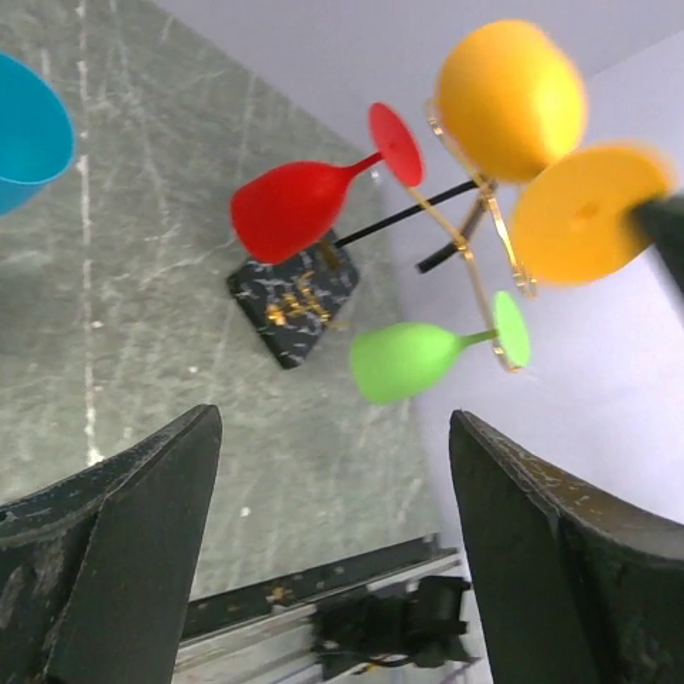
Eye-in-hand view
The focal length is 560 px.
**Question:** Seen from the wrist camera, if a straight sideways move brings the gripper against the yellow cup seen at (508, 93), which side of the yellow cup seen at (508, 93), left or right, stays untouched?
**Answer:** Right

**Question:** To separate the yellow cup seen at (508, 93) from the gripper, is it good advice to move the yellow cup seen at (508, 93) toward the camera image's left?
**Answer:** No

